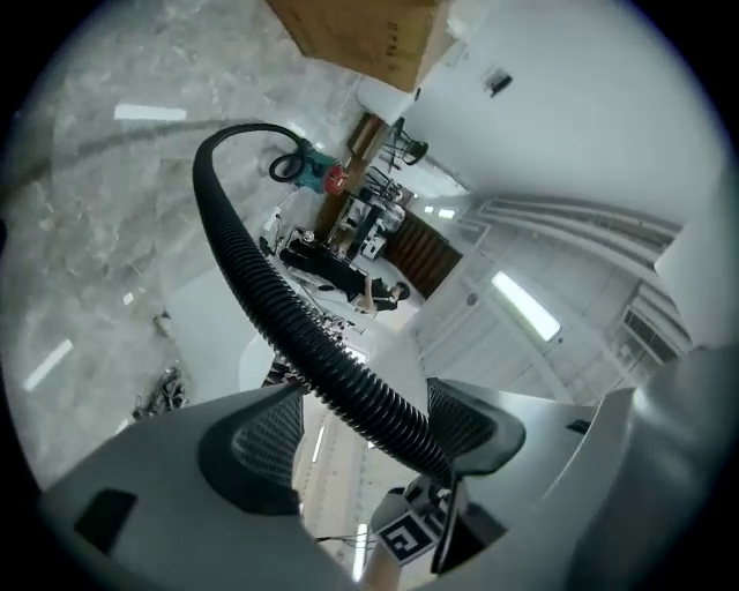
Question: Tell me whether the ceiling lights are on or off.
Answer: The ceiling lights are on.

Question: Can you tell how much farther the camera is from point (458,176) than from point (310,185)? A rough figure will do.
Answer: around 6 ft

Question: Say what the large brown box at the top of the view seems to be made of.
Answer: It seems to be made of cardboard.

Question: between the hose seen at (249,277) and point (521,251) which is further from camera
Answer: point (521,251)

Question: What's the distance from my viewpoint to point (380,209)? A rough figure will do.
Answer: around 7 ft

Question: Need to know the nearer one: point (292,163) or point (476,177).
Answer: point (292,163)

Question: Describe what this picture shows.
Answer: A fisheye view from a gripper shows its two jaws around a black ribbed hose that curves toward a teal and red machine on a shiny grey floor, with a person and cluttered furniture in the background of a white-walled room.

